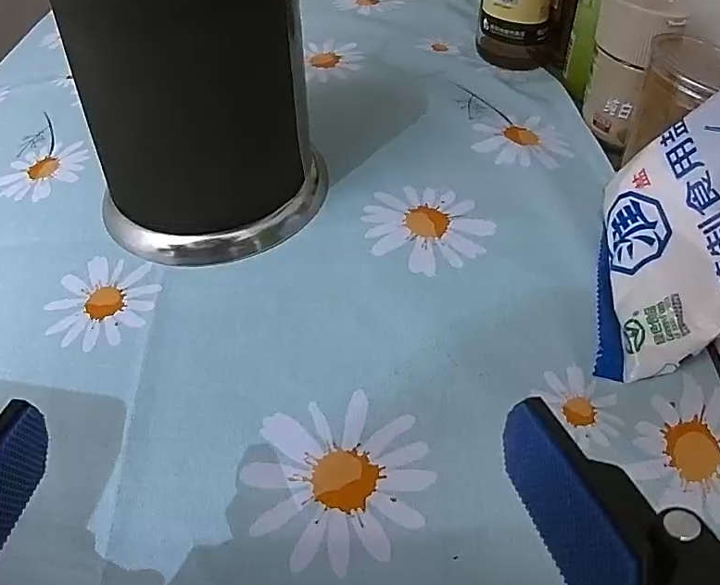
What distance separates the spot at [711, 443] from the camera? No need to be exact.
19 cm
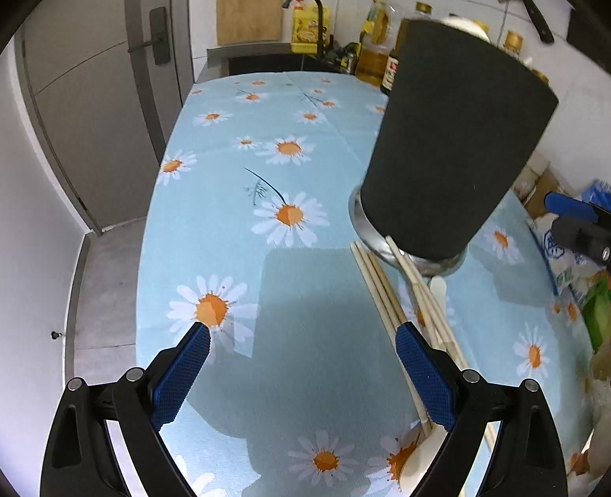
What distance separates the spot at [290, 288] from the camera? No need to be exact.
16 cm
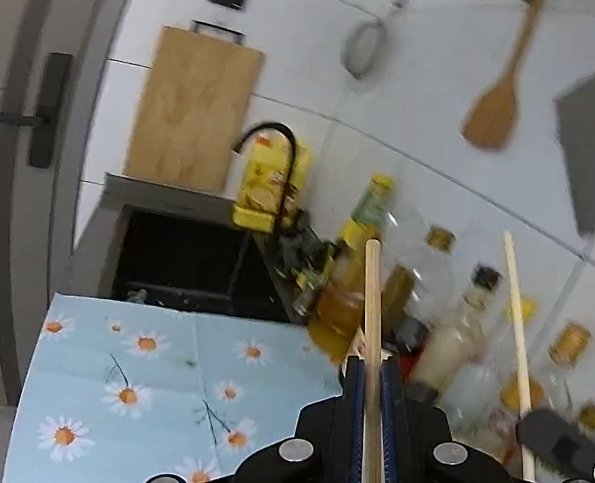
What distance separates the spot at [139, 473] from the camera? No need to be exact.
34 cm
